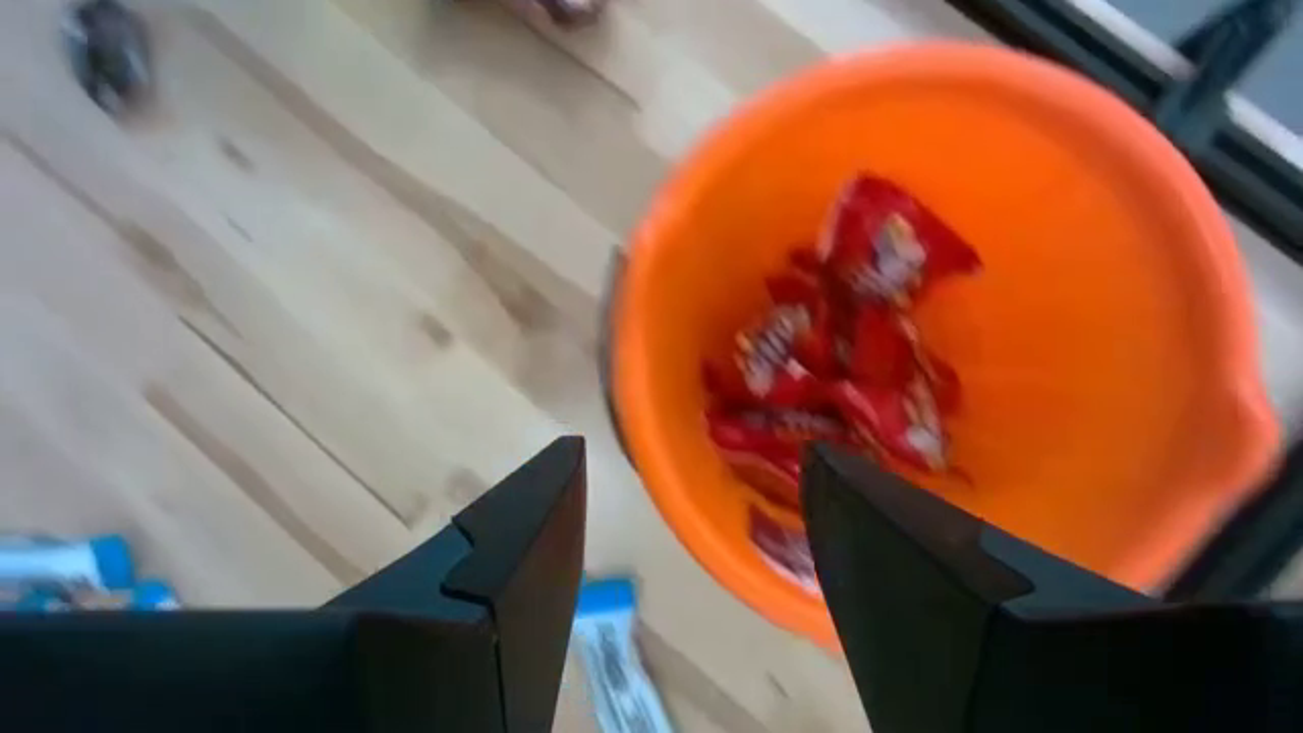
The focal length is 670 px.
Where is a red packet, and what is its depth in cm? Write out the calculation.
Pixel: (888, 245)
Edges: (855, 295), (927, 208)
Apparent size = sqrt((927 - 855)^2 + (295 - 208)^2) = 113 px
Real size ≈ 4.3 cm
Depth = focal length * real size / apparent size = 670 * 4.3 / 113 = 25.5 cm
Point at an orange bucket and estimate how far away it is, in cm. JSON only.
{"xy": [1114, 430], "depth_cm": 20.1}
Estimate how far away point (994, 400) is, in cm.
26.6
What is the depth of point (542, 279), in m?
0.323
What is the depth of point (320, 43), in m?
0.337
